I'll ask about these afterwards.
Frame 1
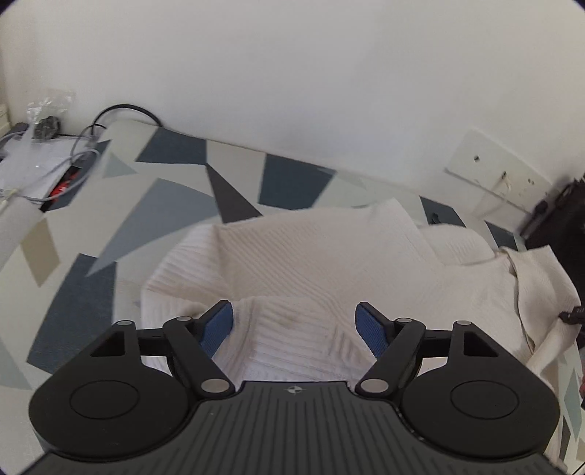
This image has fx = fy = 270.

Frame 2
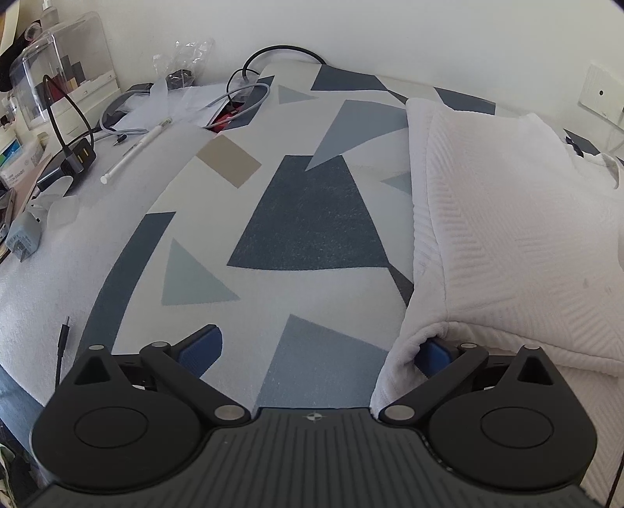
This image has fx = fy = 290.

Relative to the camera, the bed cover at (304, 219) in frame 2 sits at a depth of 22.3 cm.
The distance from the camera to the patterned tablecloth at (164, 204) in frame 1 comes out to 30.0 cm.
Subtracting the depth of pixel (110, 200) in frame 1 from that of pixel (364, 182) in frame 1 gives 13.9 cm.
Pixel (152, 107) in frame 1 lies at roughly 35.7 cm from the camera.
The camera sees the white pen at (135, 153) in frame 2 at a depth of 24.9 cm.
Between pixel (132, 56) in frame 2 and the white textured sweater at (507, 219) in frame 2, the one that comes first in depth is the white textured sweater at (507, 219) in frame 2.
